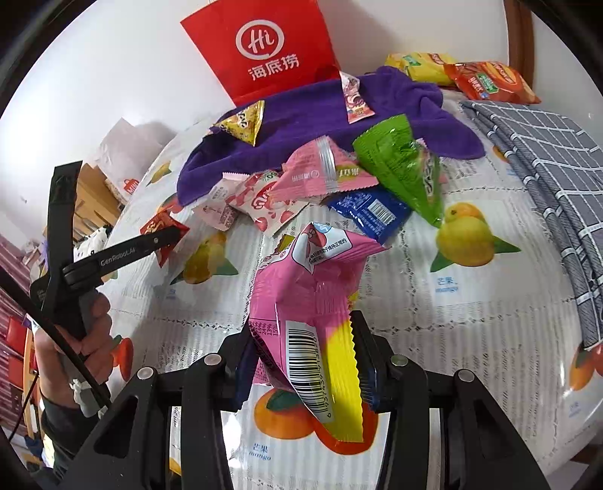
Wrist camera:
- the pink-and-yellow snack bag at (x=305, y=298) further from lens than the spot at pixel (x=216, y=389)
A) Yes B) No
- A)
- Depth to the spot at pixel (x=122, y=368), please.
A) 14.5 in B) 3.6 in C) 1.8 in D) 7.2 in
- D)
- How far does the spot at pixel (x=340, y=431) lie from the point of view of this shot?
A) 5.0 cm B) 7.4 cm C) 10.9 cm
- B)
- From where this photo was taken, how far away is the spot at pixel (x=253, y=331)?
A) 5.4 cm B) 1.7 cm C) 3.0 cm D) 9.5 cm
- D)
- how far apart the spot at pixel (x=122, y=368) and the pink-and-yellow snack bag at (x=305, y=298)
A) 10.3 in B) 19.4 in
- A)
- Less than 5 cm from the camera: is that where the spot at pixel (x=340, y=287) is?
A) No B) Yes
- A)
